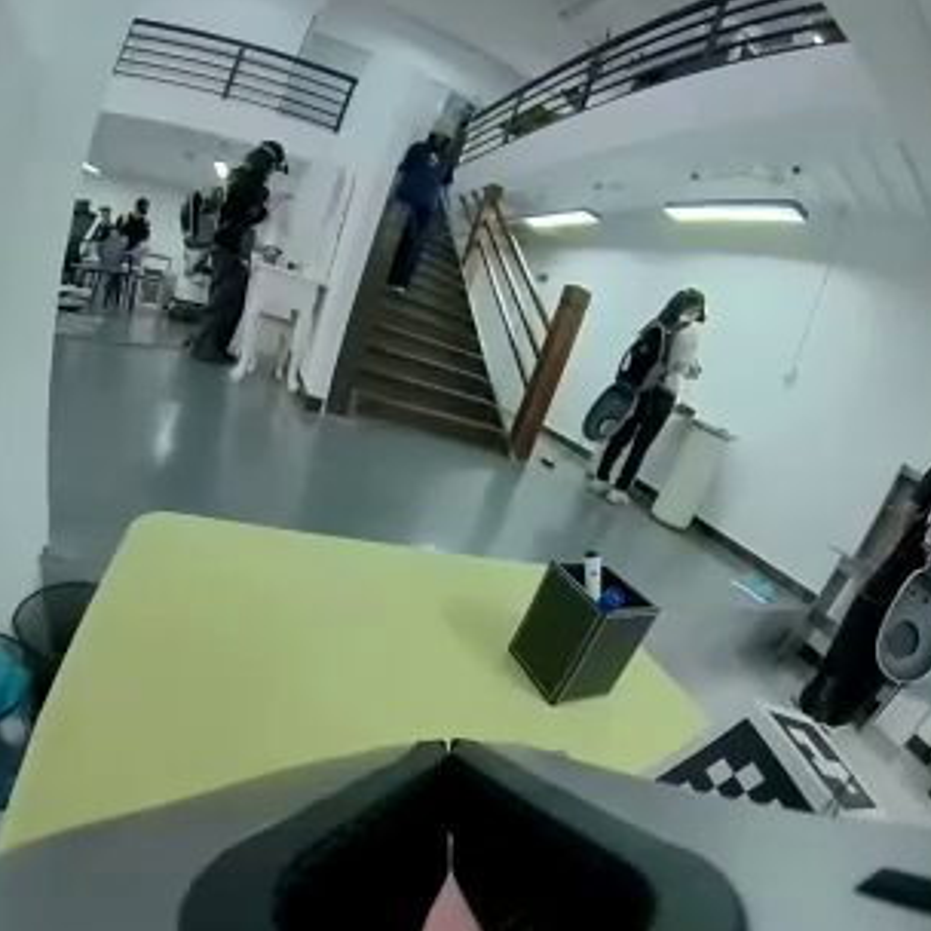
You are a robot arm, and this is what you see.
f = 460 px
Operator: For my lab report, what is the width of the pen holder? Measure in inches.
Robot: About 4.4 in
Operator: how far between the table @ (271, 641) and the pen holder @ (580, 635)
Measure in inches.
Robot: About 10.9 in
